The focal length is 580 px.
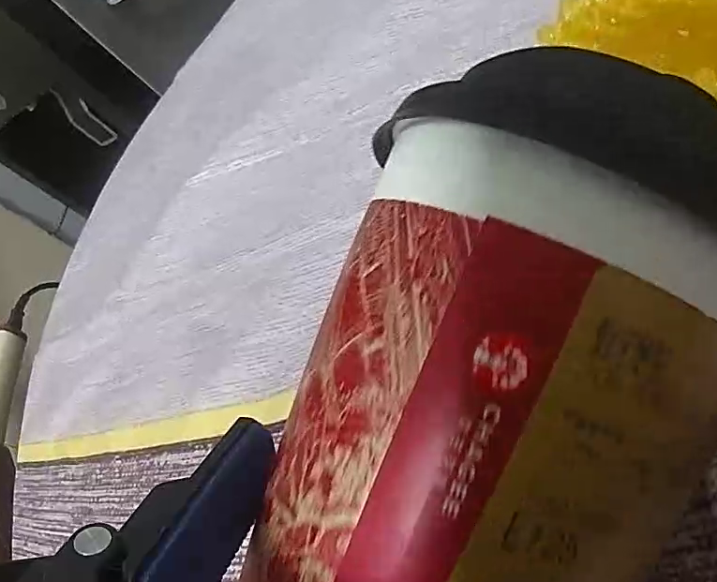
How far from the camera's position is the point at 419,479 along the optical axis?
0.07 metres

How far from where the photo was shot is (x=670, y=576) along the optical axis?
109 mm

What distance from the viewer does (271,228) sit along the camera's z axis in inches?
9.21

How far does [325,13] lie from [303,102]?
0.207ft

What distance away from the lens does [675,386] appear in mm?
69

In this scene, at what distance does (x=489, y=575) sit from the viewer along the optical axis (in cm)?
7.0

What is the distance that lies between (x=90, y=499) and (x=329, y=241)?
0.18m

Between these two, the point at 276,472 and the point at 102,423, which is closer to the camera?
the point at 276,472

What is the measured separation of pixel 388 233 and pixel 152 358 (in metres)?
0.20

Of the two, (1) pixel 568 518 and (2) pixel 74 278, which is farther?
(2) pixel 74 278

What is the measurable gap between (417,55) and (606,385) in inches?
7.47

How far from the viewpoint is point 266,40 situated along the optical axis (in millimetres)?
302

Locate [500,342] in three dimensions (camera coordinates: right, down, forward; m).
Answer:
(0.018, 0.007, 0.071)

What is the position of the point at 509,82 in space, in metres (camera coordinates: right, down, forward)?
(0.021, -0.030, 0.078)

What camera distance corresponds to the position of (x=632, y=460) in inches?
2.74

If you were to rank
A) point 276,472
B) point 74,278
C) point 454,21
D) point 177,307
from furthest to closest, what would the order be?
point 74,278 → point 177,307 → point 454,21 → point 276,472

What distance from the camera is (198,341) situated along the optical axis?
23.6cm

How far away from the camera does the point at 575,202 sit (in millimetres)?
70

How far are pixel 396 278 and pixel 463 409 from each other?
0.02m

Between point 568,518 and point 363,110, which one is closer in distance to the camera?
point 568,518

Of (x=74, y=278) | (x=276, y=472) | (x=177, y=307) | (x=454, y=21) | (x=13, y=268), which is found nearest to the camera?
(x=276, y=472)

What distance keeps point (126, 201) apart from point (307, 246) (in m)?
0.17

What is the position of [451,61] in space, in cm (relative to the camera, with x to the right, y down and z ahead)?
(3.4, -9.0, 21.1)
